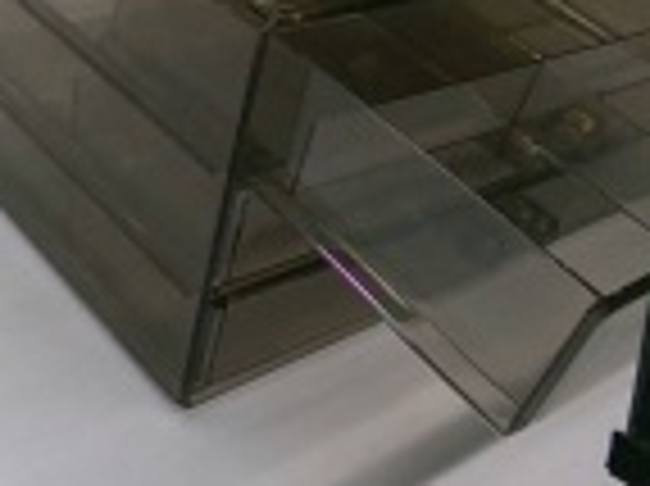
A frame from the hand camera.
* **the spot at (52, 306) range from camera (inches):** 10.2
* **depth at the spot at (579, 52) (inches):** 9.8
* **real distance the spot at (284, 401) to the spot at (338, 65) (inches):** 3.8
